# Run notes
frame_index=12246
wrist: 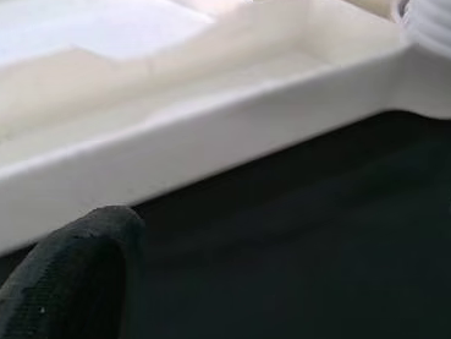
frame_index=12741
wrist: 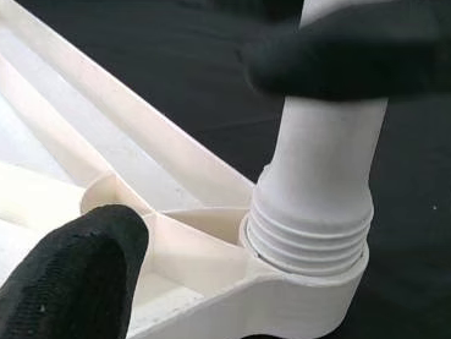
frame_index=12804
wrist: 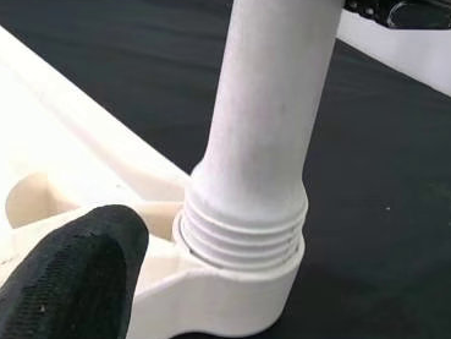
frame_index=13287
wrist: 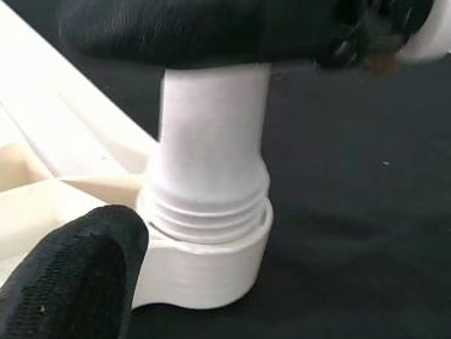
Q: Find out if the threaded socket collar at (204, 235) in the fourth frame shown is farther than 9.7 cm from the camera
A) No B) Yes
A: B
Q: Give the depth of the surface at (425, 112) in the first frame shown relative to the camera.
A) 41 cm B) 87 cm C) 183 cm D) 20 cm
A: D
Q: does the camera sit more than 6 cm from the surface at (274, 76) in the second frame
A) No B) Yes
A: B
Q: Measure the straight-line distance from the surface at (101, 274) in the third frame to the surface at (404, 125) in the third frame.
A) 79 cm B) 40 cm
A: B
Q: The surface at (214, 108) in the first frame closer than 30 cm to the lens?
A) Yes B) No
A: A
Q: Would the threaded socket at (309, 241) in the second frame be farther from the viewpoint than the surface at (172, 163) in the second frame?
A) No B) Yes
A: A
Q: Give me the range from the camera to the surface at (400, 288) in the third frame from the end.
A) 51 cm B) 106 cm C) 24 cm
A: C
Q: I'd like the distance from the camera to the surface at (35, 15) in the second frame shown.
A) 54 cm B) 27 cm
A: A
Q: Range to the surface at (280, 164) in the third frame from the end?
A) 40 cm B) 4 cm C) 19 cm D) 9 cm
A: C
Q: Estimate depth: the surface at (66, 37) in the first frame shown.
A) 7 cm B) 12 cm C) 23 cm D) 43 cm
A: C
